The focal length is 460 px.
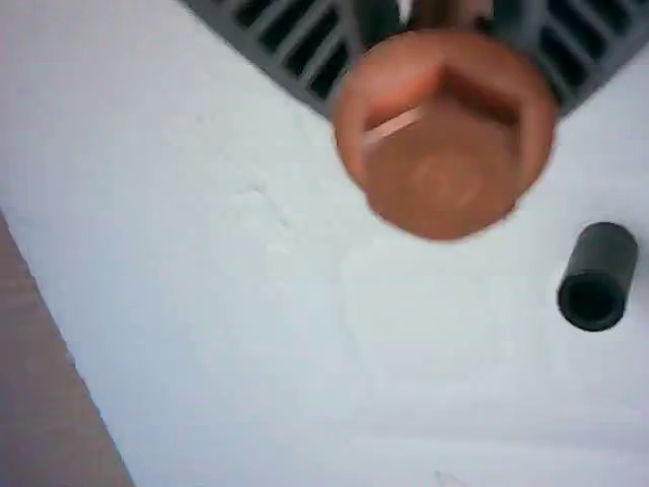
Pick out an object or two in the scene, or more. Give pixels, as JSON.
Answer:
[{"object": "white sheet", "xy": [202, 254]}, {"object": "small black cylindrical sleeve", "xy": [596, 275]}]

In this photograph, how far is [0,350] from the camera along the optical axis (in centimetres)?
20.6

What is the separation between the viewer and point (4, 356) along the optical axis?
0.21 metres

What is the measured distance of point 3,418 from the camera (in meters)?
0.20
